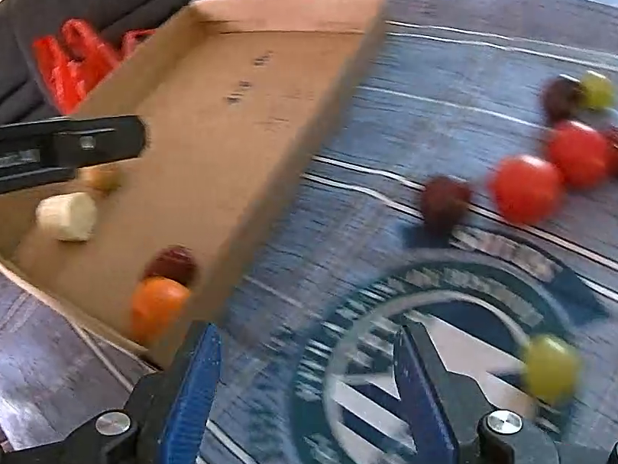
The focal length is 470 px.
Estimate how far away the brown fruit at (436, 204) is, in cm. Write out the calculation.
Real size ≈ 2.3 cm
Edge pixels: (419, 199), (466, 213)
Size in pixels = √((466 − 419)² + (213 − 199)²) = 49 px
Depth = focal length × real size ÷ size in pixels = 470 × 2.3 ÷ 49 = 22.1 cm
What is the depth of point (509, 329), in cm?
17.9
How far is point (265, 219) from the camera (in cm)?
24.5
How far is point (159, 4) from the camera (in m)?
1.083
